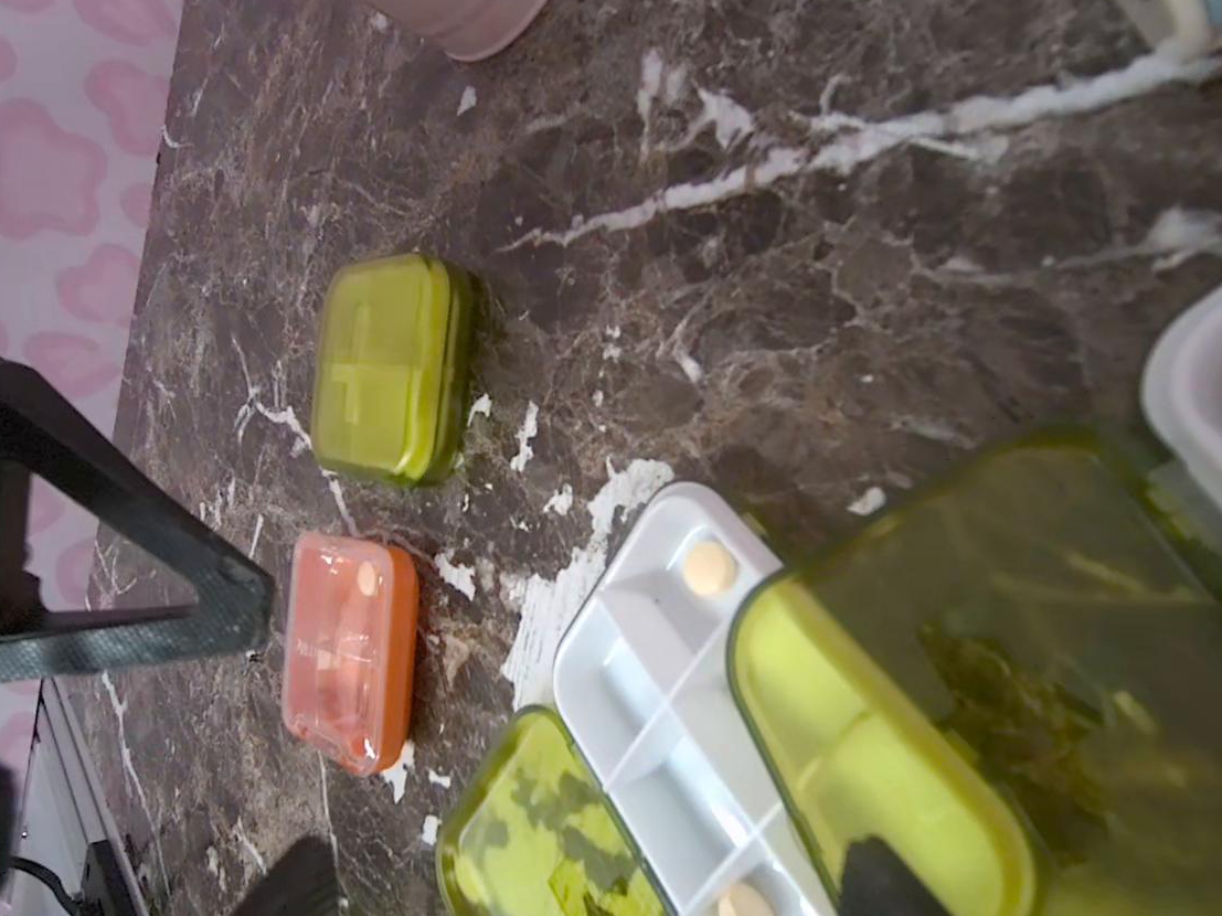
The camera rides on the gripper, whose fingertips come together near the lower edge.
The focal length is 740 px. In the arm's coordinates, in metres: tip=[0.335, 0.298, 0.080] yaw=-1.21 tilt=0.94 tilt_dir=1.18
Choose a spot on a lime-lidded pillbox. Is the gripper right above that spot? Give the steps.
Lime-lidded pillbox: pixel (393, 344)
Spot straight below the gripper: (771, 798)
Offset right in the image ≈ -0.136 m
Offset up in the image ≈ 0.099 m
Image right, in the arm's axes = (cos(yaw), sin(yaw)) = (cos(-1.21), sin(-1.21)) = (0.353, -0.936)
Image up, in the arm's axes = (-sin(yaw), cos(yaw)) = (0.936, 0.353)
Move = offset right * image right + offset up * image up = -0.136 * (0.353, -0.936) + 0.099 * (0.936, 0.353) = (0.045, 0.162) m
New position = tip + move = (0.335, 0.298) + (0.045, 0.162) = (0.380, 0.460) m
Distance to move = sqrt(0.045^2 + 0.162^2) = 0.168 m
Lined up (within 0.02 m)? 0.168 >= 0.02, so no
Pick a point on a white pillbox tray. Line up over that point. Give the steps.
White pillbox tray: pixel (643, 698)
Spot straight below the gripper: (771, 798)
Offset right in the image ≈ -0.037 m
Offset up in the image ≈ 0.010 m
Image right, in the arm's axes = (cos(yaw), sin(yaw)) = (cos(-1.21), sin(-1.21)) = (0.353, -0.936)
Image up, in the arm's axes = (-sin(yaw), cos(yaw)) = (0.936, 0.353)
Move = offset right * image right + offset up * image up = -0.037 * (0.353, -0.936) + 0.010 * (0.936, 0.353) = (-0.004, 0.038) m
New position = tip + move = (0.335, 0.298) + (-0.004, 0.038) = (0.331, 0.336) m
Distance to move = sqrt((-0.004)^2 + 0.038^2) = 0.038 m
Already lined up (within 0.02 m)? 0.038 >= 0.02, so no
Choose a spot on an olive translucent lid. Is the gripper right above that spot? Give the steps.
Olive translucent lid: pixel (1011, 698)
Spot straight below the gripper: (771, 798)
Offset right in the image ≈ 0.030 m
Offset up in the image ≈ 0.017 m
Image right, in the arm's axes = (cos(yaw), sin(yaw)) = (cos(-1.21), sin(-1.21)) = (0.353, -0.936)
Image up, in the arm's axes = (-sin(yaw), cos(yaw)) = (0.936, 0.353)
Move = offset right * image right + offset up * image up = 0.030 * (0.353, -0.936) + 0.017 * (0.936, 0.353) = (0.027, -0.022) m
New position = tip + move = (0.335, 0.298) + (0.027, -0.022) = (0.362, 0.276) m
Distance to move = sqrt(0.027^2 + (-0.022)^2) = 0.035 m
Lined up (within 0.02 m)? 0.035 >= 0.02, so no
